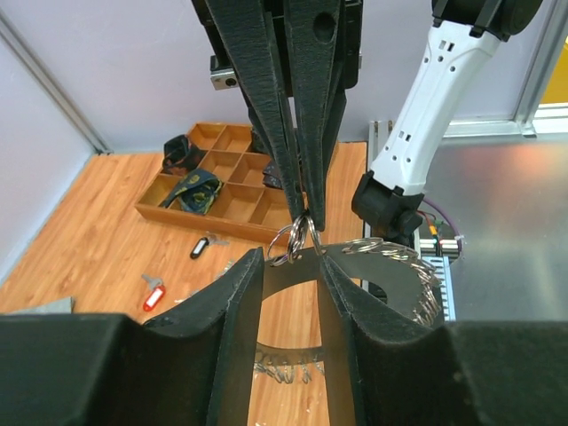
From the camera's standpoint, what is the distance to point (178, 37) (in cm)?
67.5

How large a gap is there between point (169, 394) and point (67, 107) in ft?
3.278

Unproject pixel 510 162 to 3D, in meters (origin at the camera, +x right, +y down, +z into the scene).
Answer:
(0.404, -0.098, 0.627)

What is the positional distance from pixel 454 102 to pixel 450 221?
9.15 inches

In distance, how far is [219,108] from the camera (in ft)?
2.610

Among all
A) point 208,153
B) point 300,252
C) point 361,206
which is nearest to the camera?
point 300,252

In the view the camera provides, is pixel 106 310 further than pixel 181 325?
Yes

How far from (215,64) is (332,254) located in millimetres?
115

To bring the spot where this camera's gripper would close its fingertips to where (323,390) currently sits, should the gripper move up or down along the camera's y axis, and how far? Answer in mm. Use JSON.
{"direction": "down", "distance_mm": 213}

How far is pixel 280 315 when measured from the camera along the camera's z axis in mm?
535

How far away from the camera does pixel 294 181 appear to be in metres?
0.146

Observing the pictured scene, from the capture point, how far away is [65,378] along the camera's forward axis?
0.031 meters

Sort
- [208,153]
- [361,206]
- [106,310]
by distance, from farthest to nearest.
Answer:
[208,153], [106,310], [361,206]

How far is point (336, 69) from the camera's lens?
0.506ft

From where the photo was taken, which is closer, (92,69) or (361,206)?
(361,206)

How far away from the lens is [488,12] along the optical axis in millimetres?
335

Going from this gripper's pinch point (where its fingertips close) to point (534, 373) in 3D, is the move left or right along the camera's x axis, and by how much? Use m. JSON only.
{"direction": "right", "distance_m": 0.023}

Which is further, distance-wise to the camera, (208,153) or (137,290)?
(208,153)

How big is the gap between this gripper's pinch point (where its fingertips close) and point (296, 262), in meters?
0.014

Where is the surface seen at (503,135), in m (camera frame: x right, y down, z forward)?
(0.418, -0.158, 0.670)

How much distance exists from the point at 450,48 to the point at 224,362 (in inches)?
16.22

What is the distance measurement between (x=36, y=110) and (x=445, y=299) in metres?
0.932

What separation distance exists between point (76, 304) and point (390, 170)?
58.7cm

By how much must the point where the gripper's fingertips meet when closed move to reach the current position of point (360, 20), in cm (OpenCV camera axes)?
(3.2, -10.4, 0.1)

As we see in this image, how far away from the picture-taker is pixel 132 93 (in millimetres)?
800

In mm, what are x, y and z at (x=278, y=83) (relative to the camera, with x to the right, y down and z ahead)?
(-4, -51, 133)

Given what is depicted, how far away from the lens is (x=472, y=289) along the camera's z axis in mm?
500
